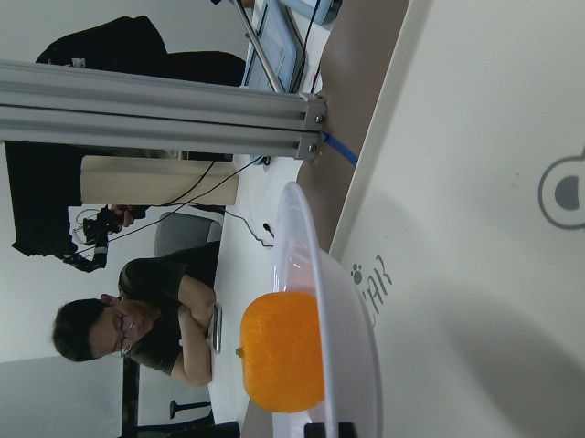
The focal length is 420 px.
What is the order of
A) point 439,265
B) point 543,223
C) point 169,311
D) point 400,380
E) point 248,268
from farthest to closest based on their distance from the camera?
point 169,311
point 248,268
point 400,380
point 439,265
point 543,223

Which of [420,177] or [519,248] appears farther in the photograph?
[420,177]

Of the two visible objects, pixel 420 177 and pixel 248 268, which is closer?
pixel 420 177

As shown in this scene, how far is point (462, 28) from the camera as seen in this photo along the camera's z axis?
28.5 centimetres

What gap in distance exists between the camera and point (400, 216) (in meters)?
0.343

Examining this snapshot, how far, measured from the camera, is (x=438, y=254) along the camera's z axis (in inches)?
11.93

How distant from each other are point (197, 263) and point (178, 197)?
0.516m

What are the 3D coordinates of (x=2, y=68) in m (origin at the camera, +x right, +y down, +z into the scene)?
(-0.247, -0.127, 0.357)

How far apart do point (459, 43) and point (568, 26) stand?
78mm

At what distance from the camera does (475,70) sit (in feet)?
0.897

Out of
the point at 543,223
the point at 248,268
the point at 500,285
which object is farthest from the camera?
the point at 248,268

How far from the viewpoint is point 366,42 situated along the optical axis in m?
0.392

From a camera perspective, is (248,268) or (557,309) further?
(248,268)

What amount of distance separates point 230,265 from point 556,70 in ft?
3.616

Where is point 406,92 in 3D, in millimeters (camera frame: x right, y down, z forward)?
(91, -101, 339)

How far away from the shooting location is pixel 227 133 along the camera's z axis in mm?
446

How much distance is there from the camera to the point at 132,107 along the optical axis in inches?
15.80

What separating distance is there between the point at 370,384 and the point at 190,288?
134.9 cm

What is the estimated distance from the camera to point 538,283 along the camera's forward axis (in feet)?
0.753

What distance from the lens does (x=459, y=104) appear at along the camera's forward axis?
286 millimetres

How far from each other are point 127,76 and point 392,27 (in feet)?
0.807

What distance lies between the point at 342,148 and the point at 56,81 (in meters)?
0.273

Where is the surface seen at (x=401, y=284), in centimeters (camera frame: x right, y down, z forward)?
(8.8, 5.4, 34.0)
